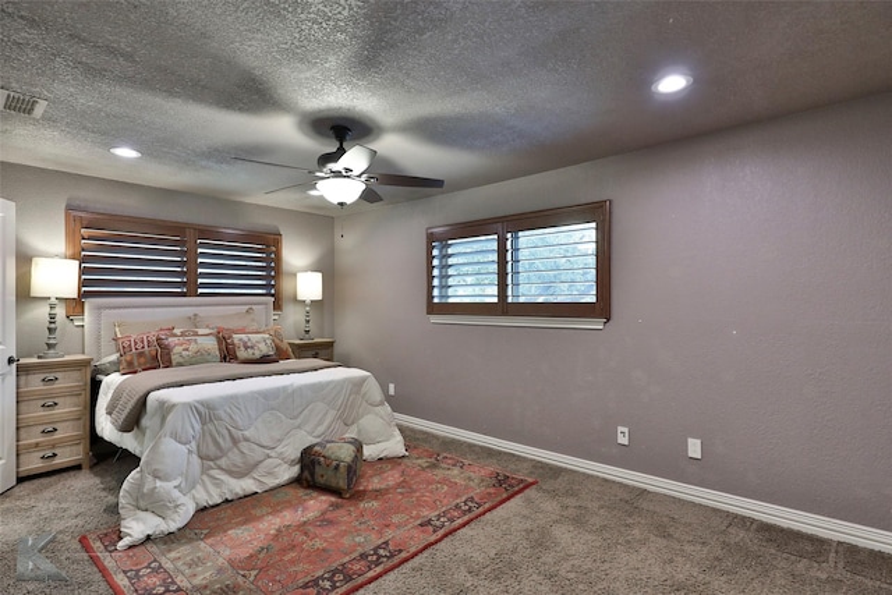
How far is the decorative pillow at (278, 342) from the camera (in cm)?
449.2
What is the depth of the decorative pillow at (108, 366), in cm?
393.2
